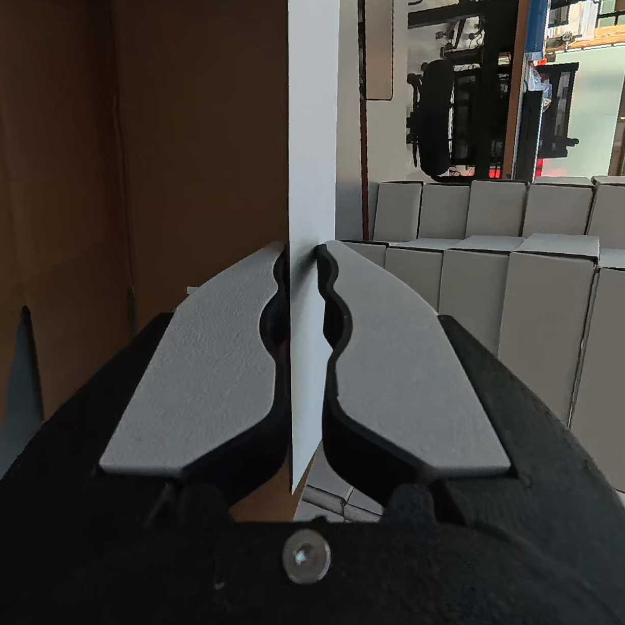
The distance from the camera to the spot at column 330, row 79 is 5.1 inches.
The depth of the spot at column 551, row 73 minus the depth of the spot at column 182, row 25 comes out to 69.5 inches.
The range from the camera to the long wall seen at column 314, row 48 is 4.5 inches.
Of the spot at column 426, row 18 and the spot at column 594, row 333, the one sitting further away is the spot at column 426, row 18.
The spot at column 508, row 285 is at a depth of 12.2 inches.
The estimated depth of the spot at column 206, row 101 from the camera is 6.1 inches.
